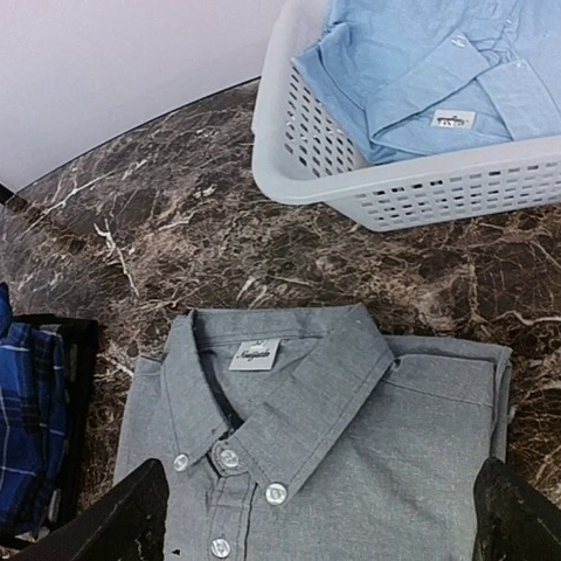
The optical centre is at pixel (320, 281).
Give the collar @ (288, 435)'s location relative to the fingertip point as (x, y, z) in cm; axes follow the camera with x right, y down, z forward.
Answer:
(-1.8, 3.2, 11.4)
